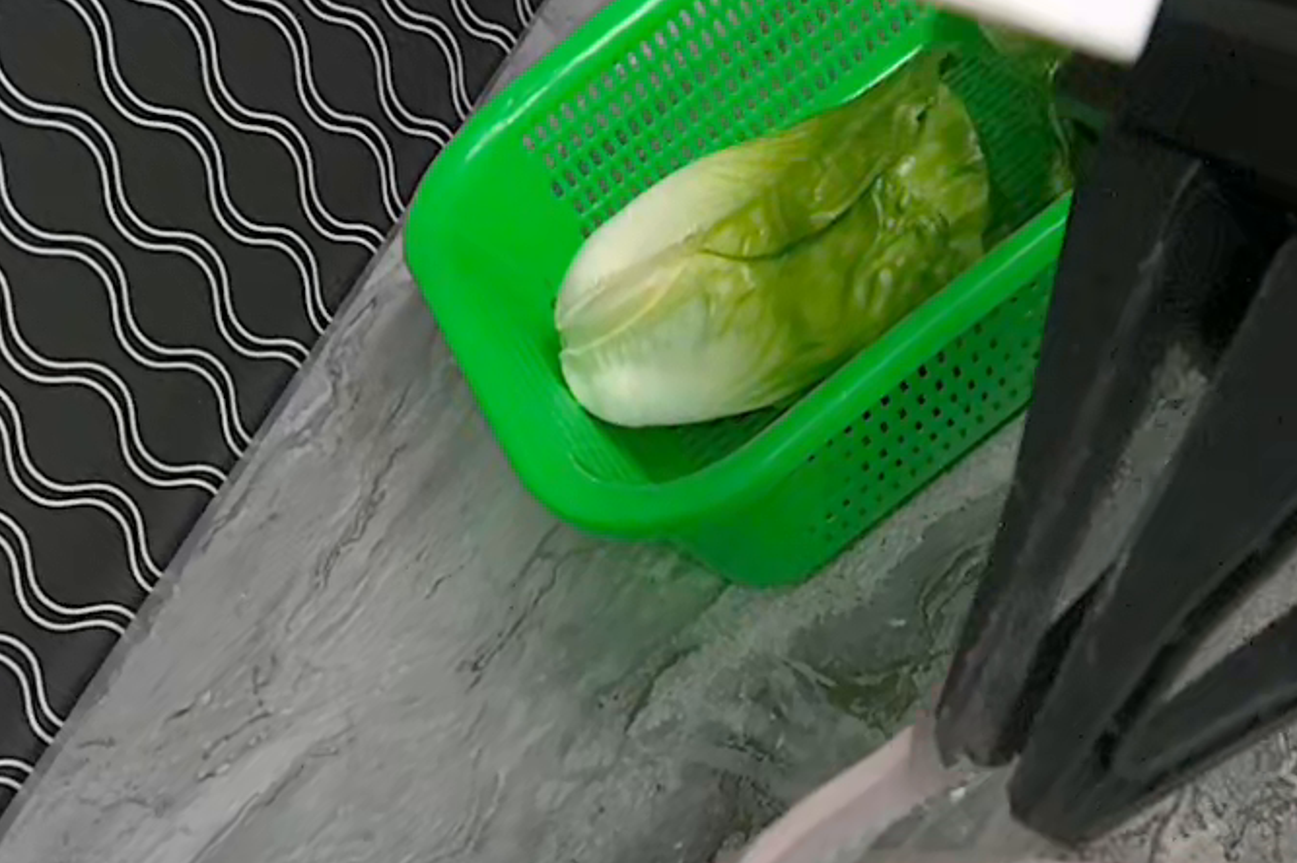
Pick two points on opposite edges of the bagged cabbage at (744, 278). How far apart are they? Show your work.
True size ≈ 17.0 cm
Edges: (562, 364), (984, 165)
Apparent size = √((984 - 562)² + (364 - 165)²) = 467 px
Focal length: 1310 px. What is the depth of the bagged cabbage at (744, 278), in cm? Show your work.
Distance from the camera = focal length · true size / apparent size = 1310 · 17.0 / 467 = 47.7 cm
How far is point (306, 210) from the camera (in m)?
0.741
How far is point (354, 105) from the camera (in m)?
0.760
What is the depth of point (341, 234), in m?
0.761
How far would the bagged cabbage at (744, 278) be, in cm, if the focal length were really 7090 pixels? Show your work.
Distance from the camera = focal length · true size / apparent size = 7090 · 17.0 / 467 = 258.1 cm
